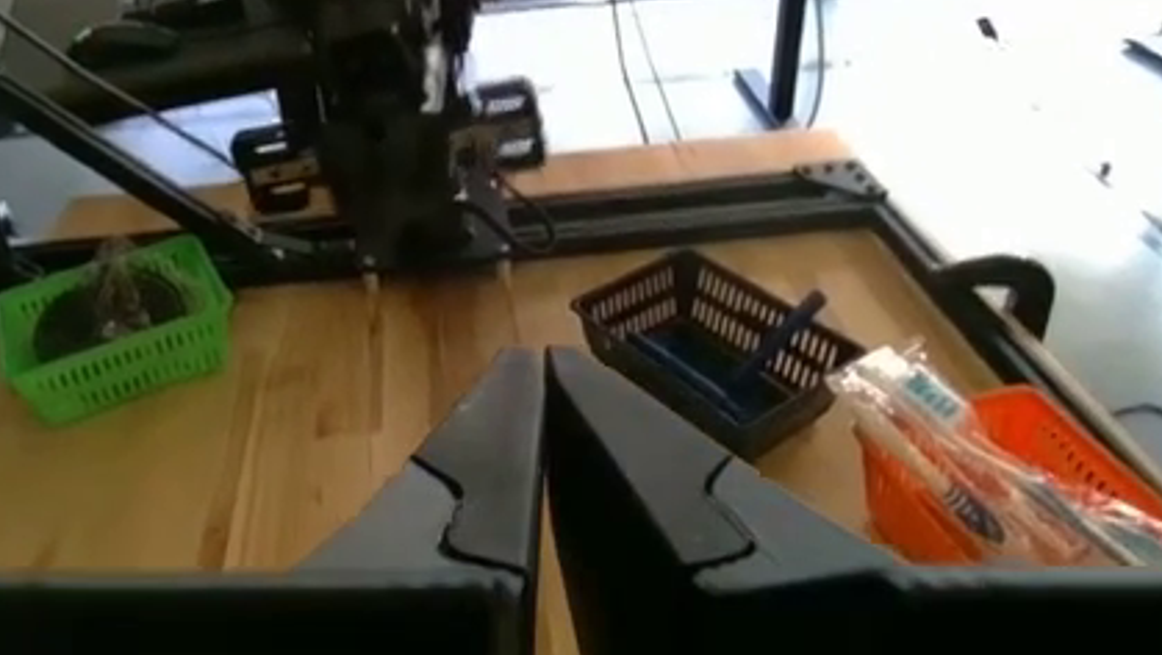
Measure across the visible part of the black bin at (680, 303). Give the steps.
True span ≈ 16.0 cm
Edge pixels: (607, 283), (820, 413)
Span in the image = √((820 - 607)² + (413 - 283)²) = 250 px
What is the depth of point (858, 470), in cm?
53.6
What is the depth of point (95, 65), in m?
1.026
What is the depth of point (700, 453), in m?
0.075
